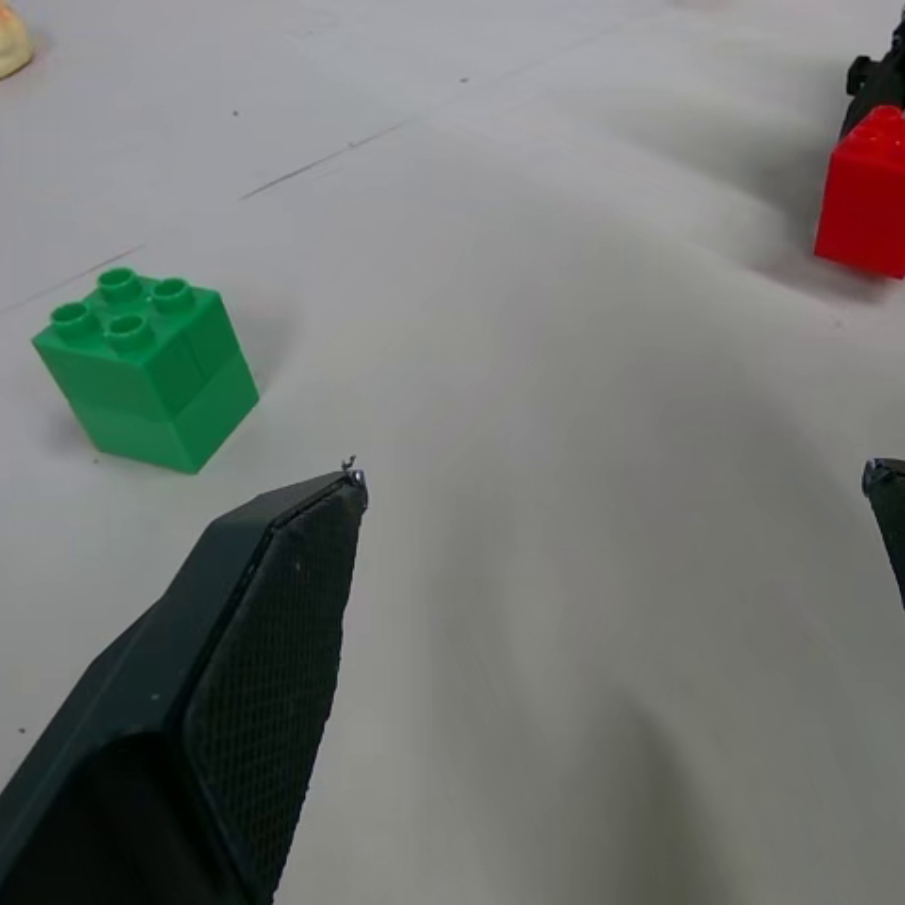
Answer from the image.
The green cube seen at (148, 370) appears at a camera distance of 18.7 cm.
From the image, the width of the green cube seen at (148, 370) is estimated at 5.0 cm.
